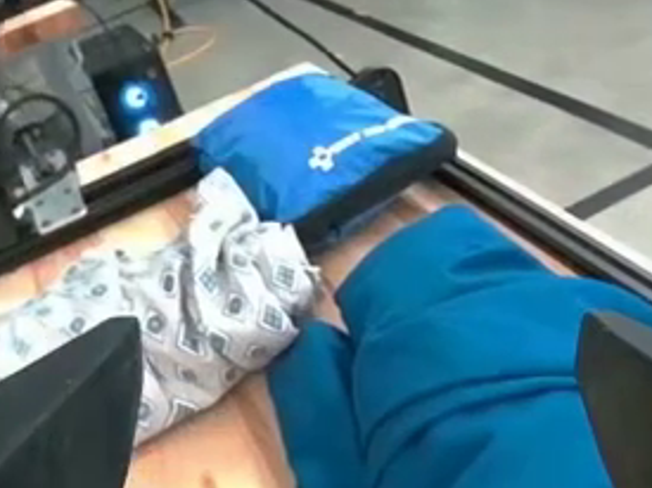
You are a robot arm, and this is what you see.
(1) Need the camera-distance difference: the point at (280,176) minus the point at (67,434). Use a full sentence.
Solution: The extra depth of the point at (280,176) over the point at (67,434) is 524mm.
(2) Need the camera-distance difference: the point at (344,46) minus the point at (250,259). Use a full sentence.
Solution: The extra depth of the point at (344,46) over the point at (250,259) is 2946mm.
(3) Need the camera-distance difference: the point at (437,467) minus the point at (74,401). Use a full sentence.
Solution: The extra depth of the point at (437,467) over the point at (74,401) is 262mm.
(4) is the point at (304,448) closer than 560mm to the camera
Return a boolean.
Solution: True
